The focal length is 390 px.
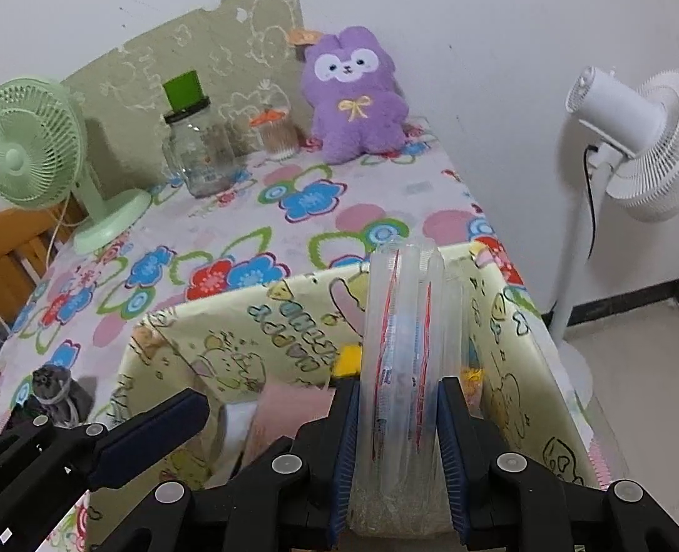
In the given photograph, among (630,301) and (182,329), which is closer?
(182,329)

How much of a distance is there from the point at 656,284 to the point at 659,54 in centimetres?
74.8

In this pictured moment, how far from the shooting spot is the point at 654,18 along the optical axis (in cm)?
43.2

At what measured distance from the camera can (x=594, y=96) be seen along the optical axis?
1.384 ft

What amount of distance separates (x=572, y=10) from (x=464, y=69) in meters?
0.24

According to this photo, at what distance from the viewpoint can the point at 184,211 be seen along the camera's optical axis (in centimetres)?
53.7

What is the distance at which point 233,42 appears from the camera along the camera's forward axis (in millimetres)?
527

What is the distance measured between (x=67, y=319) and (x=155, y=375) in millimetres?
345

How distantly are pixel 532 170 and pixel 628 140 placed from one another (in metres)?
0.24

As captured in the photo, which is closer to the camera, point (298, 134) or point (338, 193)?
point (338, 193)

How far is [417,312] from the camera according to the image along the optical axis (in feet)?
0.40

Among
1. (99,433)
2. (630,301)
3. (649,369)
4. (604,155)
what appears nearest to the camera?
(99,433)

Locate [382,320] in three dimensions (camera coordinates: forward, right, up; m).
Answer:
(0.122, 0.014, -0.014)

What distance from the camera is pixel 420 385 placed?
0.365 ft

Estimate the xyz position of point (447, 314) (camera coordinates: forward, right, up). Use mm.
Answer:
(129, 37, -13)

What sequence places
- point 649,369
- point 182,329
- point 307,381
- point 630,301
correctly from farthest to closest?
point 630,301, point 649,369, point 307,381, point 182,329

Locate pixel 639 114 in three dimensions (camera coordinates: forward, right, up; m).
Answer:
(0.410, 0.437, 0.254)

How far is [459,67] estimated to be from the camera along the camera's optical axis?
558 millimetres

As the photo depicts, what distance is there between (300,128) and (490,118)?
33.7 centimetres

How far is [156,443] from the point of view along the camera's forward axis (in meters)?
0.12

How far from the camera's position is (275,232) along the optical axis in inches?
16.51

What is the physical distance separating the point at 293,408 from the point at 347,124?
1.309 feet

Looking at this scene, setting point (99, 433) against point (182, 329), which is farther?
point (182, 329)
